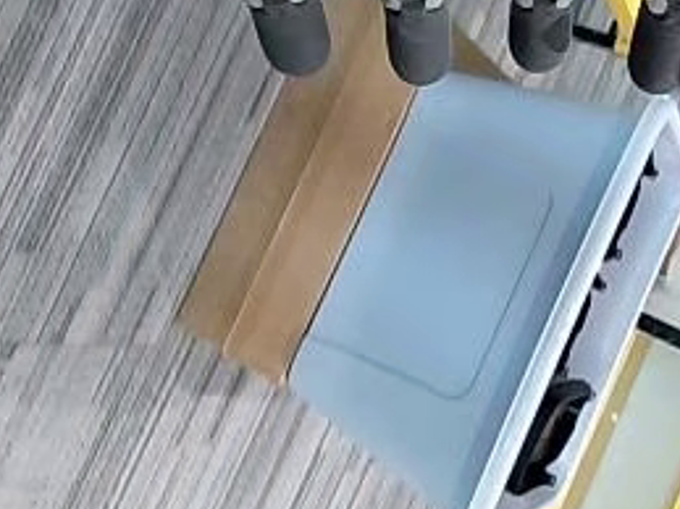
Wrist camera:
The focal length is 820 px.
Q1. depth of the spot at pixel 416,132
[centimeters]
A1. Approximately 84.3 centimeters.

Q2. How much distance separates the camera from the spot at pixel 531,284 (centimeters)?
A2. Approximately 76.6 centimeters.

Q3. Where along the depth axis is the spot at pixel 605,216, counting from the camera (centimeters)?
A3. Approximately 73.7 centimeters.

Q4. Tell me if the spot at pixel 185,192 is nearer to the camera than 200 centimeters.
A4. Yes.

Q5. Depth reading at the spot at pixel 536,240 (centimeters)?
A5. Approximately 76.9 centimeters.

